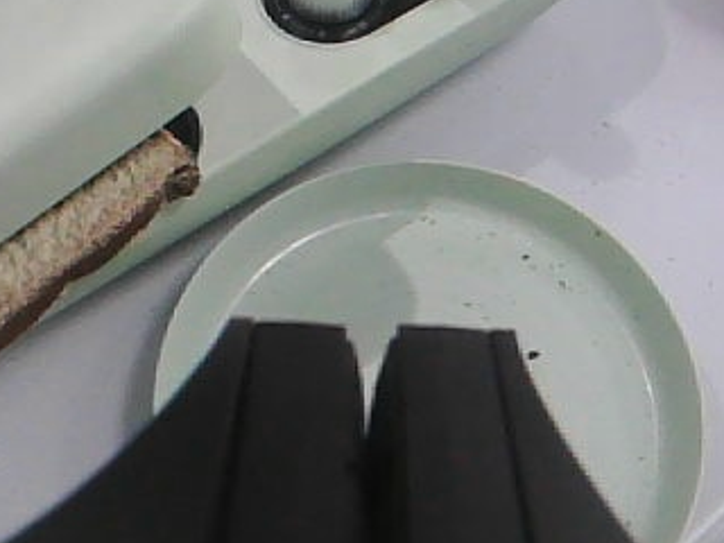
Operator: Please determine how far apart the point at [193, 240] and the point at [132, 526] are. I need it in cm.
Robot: 36
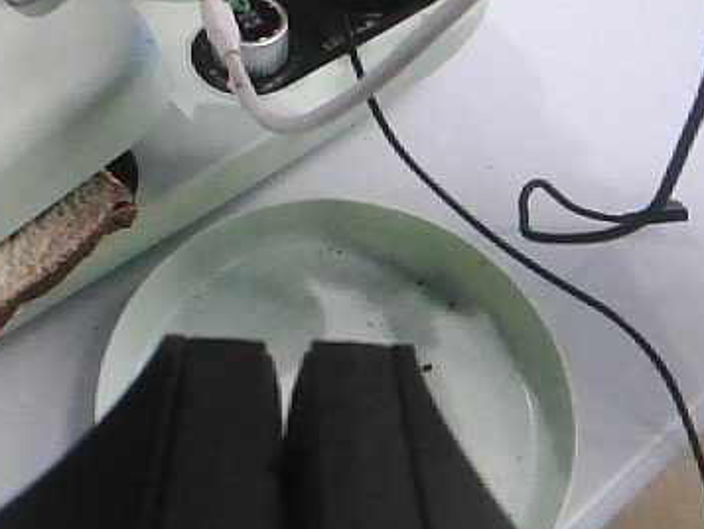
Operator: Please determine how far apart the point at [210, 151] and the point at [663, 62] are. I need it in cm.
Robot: 26
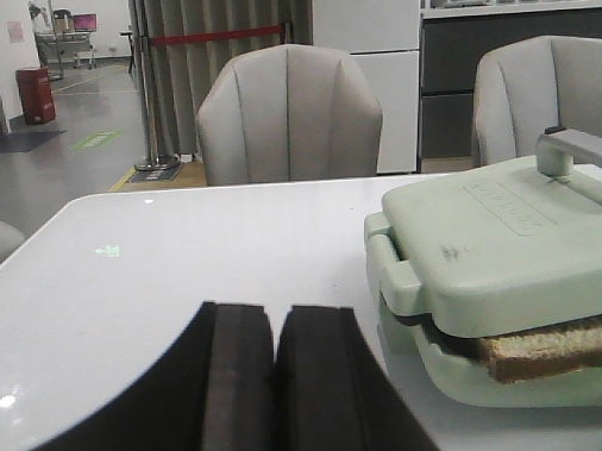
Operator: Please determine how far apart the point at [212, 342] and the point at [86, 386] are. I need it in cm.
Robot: 40
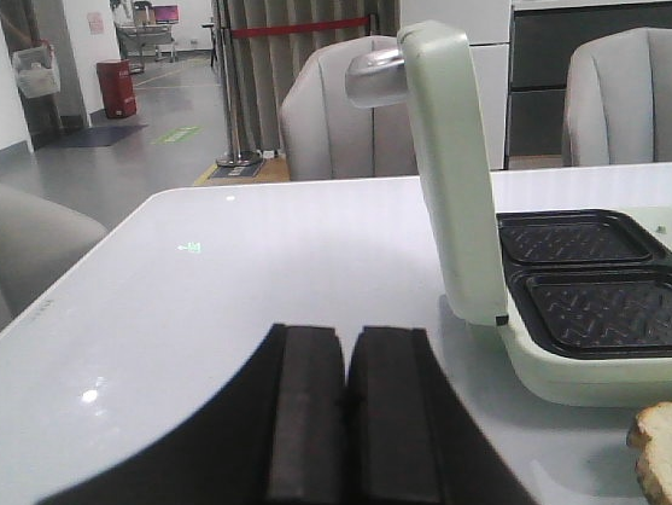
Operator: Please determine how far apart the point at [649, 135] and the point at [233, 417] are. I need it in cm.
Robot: 139
